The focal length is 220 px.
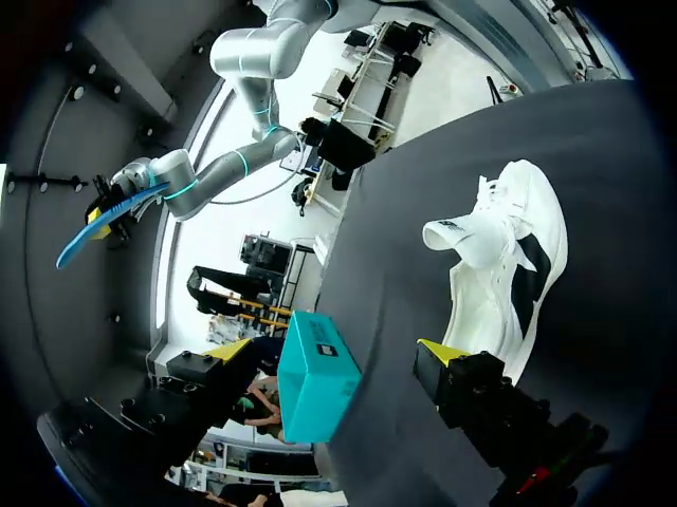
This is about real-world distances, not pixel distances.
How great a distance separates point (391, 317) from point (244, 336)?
3.40m

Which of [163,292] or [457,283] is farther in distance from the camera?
[163,292]

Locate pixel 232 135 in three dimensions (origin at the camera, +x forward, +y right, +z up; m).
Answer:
(2.676, -1.542, 1.825)

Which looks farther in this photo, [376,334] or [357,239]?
[357,239]

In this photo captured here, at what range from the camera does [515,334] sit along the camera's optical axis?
150mm

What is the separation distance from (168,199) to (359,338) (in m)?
0.60

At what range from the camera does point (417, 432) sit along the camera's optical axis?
27.5cm

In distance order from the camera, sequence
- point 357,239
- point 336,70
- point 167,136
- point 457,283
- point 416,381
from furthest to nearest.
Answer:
point 336,70, point 167,136, point 357,239, point 416,381, point 457,283

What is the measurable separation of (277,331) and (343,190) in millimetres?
2321

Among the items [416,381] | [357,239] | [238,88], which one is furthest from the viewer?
[357,239]

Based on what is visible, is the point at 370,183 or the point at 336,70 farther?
the point at 336,70

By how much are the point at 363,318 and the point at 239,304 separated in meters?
2.33

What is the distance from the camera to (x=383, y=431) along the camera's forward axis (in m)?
0.35

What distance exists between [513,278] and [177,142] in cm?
352.3

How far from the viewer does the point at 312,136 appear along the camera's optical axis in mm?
1863

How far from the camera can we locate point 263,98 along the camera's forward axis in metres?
0.44

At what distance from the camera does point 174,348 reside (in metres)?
2.93

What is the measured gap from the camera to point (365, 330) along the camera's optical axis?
1.823 feet

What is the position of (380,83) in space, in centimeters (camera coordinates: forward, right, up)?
(307.5, 79.1, 317.8)

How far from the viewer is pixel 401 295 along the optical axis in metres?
0.46

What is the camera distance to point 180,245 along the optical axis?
2791mm

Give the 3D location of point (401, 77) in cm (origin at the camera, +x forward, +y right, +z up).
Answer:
(287.2, 115.3, 323.2)

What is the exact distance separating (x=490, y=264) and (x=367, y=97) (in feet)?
13.28
